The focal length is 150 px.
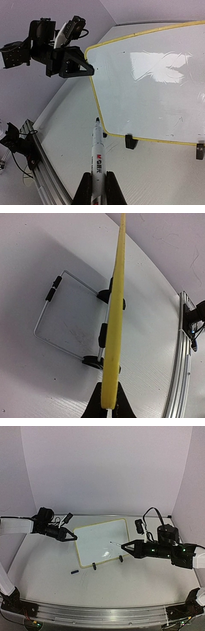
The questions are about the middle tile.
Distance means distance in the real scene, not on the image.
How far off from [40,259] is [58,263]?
44 mm

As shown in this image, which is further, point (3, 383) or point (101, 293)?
point (101, 293)

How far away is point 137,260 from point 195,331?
1.291 ft

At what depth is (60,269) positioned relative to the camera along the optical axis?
0.31m

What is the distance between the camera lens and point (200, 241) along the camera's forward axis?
1.706ft

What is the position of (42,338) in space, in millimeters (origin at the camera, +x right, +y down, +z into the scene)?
(-100, 38, 227)

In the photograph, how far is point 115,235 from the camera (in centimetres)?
54.6

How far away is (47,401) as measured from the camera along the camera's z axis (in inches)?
7.38

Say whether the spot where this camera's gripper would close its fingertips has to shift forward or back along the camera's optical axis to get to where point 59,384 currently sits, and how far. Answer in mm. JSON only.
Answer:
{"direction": "forward", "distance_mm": 116}

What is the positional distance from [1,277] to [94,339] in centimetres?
21.6

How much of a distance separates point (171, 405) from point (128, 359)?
20.3 centimetres

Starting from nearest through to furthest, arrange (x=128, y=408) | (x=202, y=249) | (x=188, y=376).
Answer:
(x=128, y=408), (x=188, y=376), (x=202, y=249)

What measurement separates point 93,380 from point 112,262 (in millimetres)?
347

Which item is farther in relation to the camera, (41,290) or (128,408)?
(41,290)

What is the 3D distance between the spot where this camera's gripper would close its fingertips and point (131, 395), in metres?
0.23

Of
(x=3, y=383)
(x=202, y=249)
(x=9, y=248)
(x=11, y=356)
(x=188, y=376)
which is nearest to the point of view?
(x=3, y=383)

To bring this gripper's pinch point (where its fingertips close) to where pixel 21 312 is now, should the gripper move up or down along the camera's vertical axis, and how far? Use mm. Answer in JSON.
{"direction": "up", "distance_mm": 54}

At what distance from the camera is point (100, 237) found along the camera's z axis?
46.7 cm

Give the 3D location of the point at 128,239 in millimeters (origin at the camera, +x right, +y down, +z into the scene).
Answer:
(117, -352, 606)

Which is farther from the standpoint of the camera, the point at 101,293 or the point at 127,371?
the point at 101,293

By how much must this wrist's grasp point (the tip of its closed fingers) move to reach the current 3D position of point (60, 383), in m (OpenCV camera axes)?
(-0.075, 0.059, 0.117)

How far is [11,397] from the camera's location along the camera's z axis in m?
0.16

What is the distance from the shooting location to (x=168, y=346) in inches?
17.22

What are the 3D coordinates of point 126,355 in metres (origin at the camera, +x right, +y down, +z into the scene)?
(0.054, 0.090, 0.318)

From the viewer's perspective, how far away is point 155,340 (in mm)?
407

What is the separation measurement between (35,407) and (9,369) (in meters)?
0.07

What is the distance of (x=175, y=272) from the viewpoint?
0.67 metres
